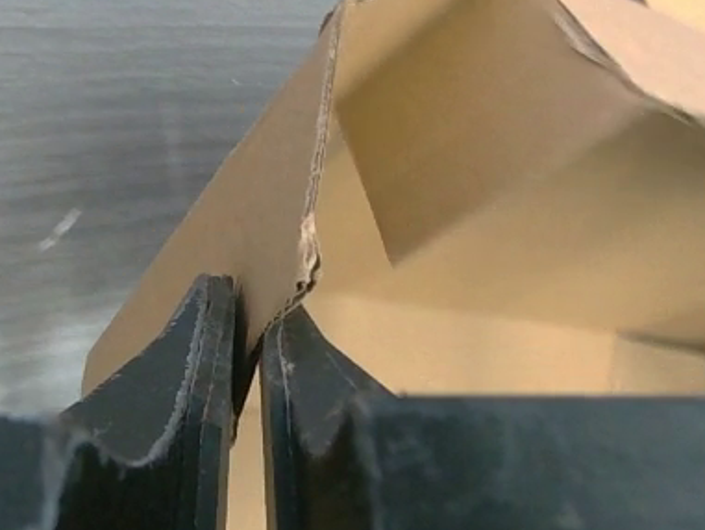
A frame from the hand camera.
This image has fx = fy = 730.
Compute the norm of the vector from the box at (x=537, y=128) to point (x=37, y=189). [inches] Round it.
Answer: About 8in apart.
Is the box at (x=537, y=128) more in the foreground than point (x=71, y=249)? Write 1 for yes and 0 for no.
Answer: 1
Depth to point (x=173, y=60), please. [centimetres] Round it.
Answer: Roughly 33cm.
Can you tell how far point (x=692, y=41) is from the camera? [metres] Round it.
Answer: Approximately 0.19m.
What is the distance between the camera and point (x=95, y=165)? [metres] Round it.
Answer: That's 0.30m.
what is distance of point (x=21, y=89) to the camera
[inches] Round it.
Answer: It's 11in away.
